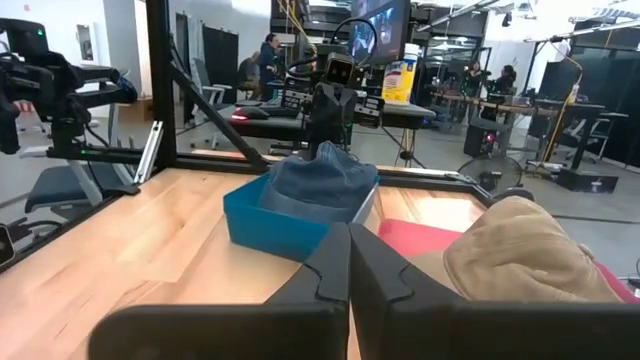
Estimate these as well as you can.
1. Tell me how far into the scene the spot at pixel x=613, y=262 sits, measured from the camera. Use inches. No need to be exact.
The camera is 90 inches from the spot at pixel x=613, y=262.
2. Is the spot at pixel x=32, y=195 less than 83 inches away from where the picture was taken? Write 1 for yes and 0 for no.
1
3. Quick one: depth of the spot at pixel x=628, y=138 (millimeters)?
It's roughly 4201 millimeters from the lens.
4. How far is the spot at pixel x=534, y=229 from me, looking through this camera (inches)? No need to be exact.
It's roughly 12 inches from the lens.
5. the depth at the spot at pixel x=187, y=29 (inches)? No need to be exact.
It's about 167 inches away.
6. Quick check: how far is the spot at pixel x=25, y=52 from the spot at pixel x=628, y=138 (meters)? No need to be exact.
Roughly 5.86 meters in a straight line.
